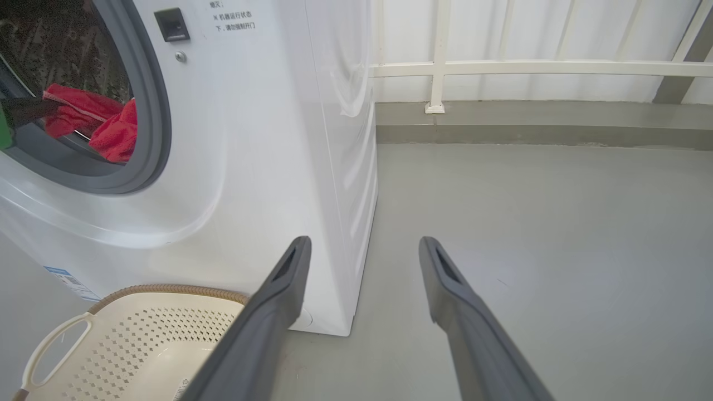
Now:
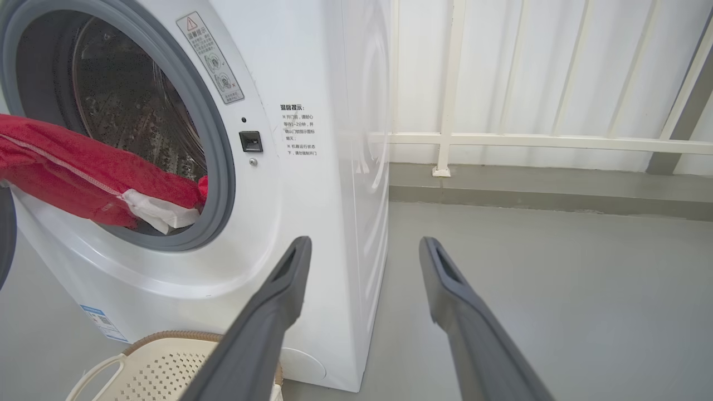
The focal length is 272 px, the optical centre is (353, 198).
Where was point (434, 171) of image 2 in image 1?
[427, 108]
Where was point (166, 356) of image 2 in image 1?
[139, 312]
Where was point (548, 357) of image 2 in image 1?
[549, 290]
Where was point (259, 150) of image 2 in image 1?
[185, 37]
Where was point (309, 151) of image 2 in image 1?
[245, 23]
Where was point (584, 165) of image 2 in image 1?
[588, 95]
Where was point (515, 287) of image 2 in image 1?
[514, 223]
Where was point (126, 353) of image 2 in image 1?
[92, 311]
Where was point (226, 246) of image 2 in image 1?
[176, 183]
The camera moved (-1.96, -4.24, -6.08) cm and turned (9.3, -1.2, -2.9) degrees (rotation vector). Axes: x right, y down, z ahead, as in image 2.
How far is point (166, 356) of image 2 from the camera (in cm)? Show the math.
Match in image 1: (139, 312)
Lens distortion: small
With the camera's turn undone = (139, 312) rotated by (-9.3, 1.2, 2.9) degrees = (124, 354)
Disparity in x = 124 - 166 = -42 px
Pixels from centre = 124 - 353 = -229 px
Depth = (focal length * move right - pixels from centre * move ahead) / disparity = (272 * (-1.96) - (-229) * (-6.08)) / (-42) = (-533.12 - 1392.32) / (-42) = -1925.44 / (-42) = 45.8 cm
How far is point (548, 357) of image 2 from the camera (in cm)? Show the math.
Match in image 1: (549, 290)
Lens distortion: too large to triangulate
Estimated depth: about 49.6 cm
